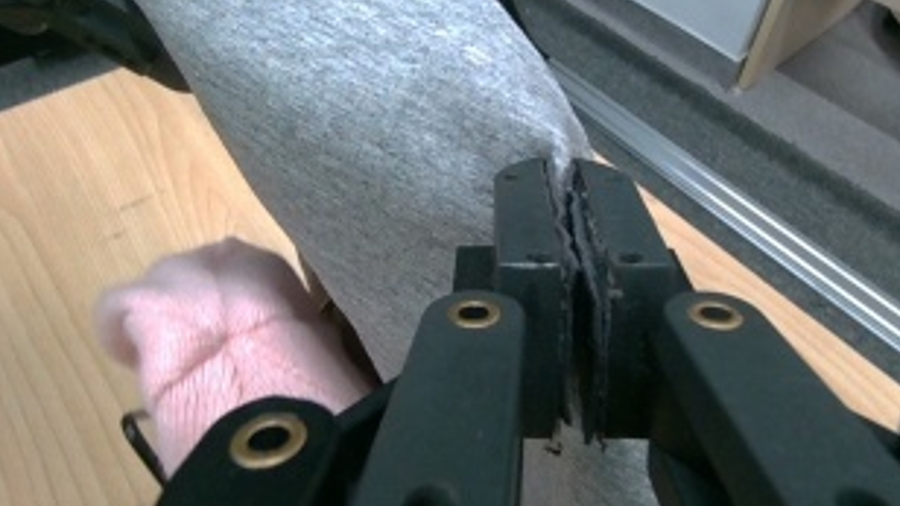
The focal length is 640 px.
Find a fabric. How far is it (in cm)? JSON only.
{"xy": [223, 337], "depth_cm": 15.5}
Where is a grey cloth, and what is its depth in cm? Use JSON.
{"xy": [378, 92], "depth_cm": 12.1}
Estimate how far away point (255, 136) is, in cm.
14.3
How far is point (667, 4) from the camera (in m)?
1.488
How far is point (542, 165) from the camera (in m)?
0.113
